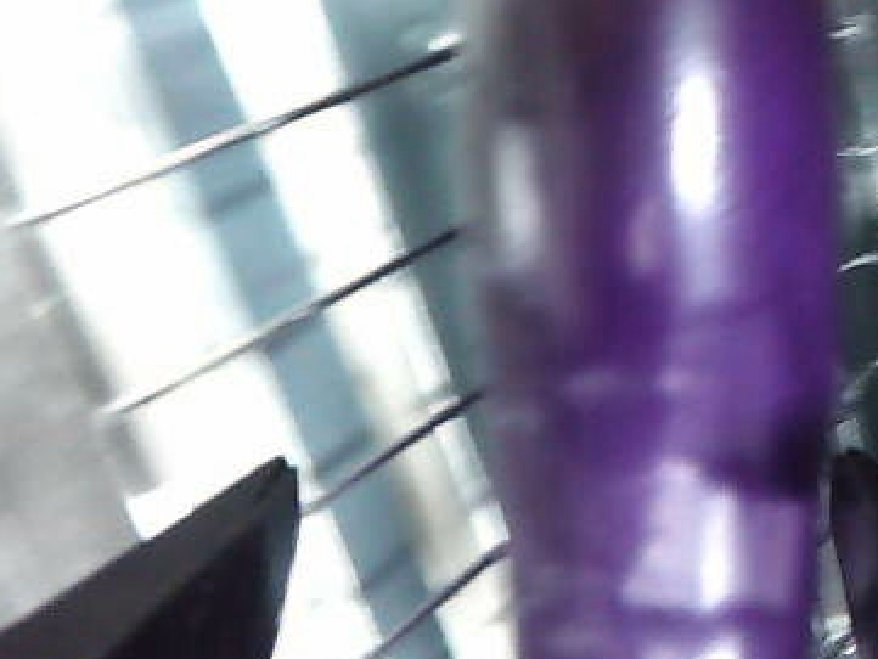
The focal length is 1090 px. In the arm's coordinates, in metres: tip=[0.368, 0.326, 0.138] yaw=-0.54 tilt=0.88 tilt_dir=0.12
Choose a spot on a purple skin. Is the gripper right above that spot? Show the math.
Purple skin: pixel (653, 305)
Going straight down, the gripper lands at: (572, 488)
Gap right in the image ≈ -0.006 m, ignoring height (the point only appears right of the landing spot because of the viewpoint)
Gap up in the image ≈ 0.020 m
Image right, in the arm's axes = (cos(yaw), sin(yaw)) = (cos(-0.54), sin(-0.54)) = (0.858, -0.514)
Image up, in the arm's axes = (-sin(yaw), cos(yaw)) = (0.514, 0.858)
Move = gap right × image right + gap up × image up = -0.006 × (0.858, -0.514) + 0.020 × (0.514, 0.858) = (0.005, 0.020) m
New position = tip + move = (0.368, 0.326) + (0.005, 0.020) = (0.373, 0.346) m
Length of the move = √(0.005² + 0.020²) = 0.021 m
Lined up (within 0.02 m)? 0.021 ≥ 0.02, so no
